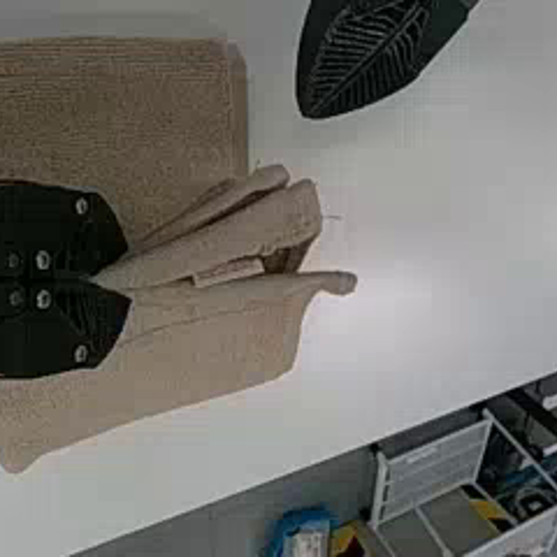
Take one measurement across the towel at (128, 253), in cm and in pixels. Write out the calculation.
Real size: about 22.6 cm
Endpoints: (82, 37), (163, 411)
Size in pixels = sqrt((163 - 82)^2 + (411 - 37)^2) = 383 px
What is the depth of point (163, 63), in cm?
25.8
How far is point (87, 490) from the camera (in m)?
0.361
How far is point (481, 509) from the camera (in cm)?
215.9
